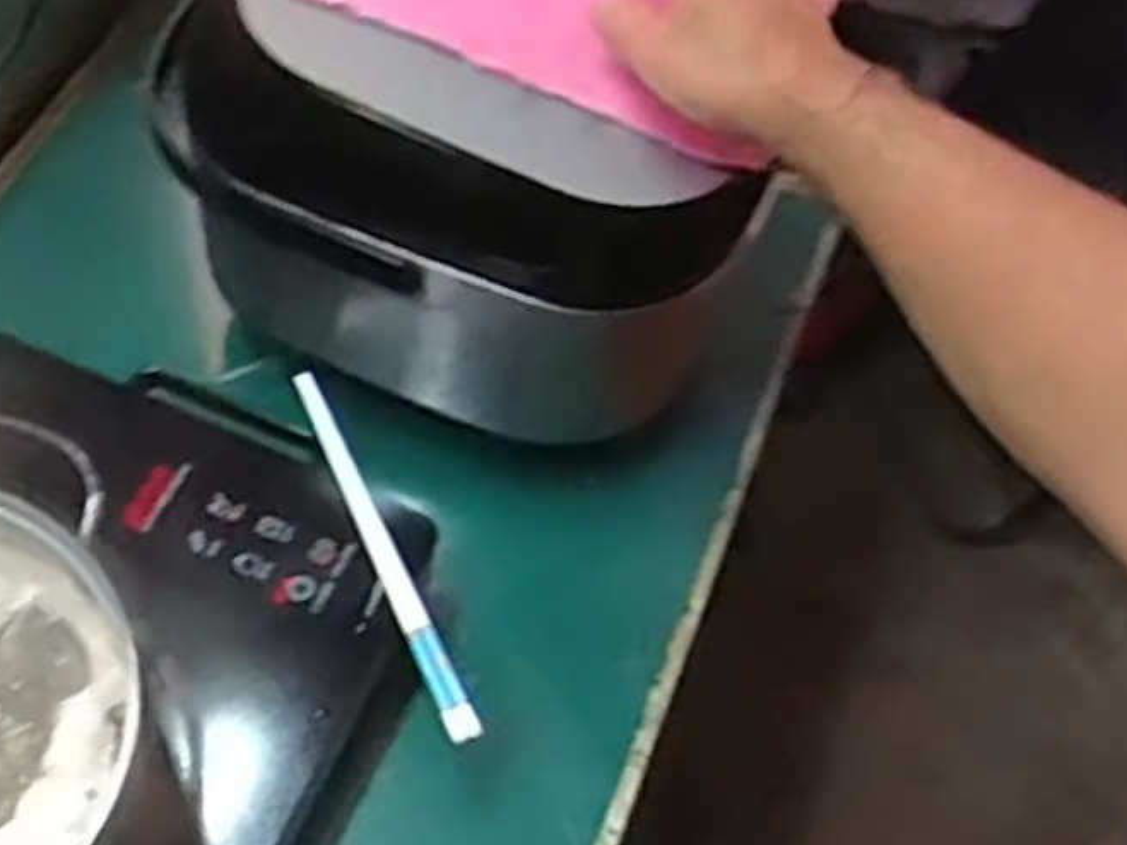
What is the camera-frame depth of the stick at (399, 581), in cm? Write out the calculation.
Edges: (302, 371), (470, 742)
Real size across the view ≈ 22.5 cm
Size in the image = √((470 − 302)² + (742 − 371)²) = 407 px
Focal length ≈ 1180 px
Depth = focal length × real size ÷ size in the image = 1180 × 22.5 ÷ 407 = 65.2 cm
